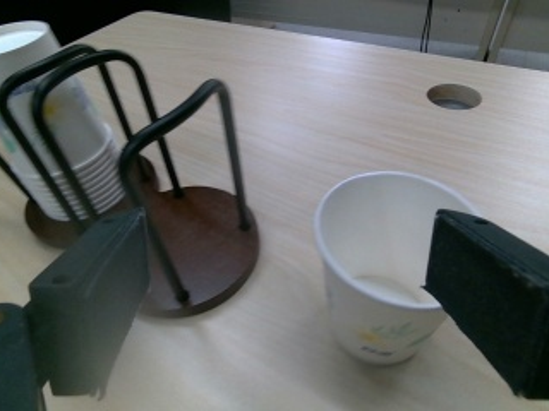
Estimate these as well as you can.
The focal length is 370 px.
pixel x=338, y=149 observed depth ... 12.8 inches
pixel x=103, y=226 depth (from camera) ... 3.4 inches
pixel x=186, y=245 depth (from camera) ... 9.8 inches
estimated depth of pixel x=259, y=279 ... 9.4 inches
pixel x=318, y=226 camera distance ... 6.4 inches
